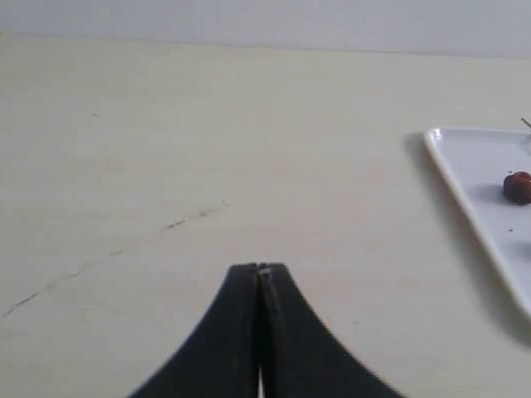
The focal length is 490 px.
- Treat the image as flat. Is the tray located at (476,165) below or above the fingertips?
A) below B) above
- B
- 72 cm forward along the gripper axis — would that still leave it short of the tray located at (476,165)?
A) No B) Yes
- A
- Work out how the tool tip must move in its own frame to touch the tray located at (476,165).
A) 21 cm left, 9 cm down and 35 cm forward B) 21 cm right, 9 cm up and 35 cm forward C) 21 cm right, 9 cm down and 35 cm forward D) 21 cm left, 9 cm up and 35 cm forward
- C
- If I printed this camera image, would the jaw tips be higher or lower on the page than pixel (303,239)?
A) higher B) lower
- B
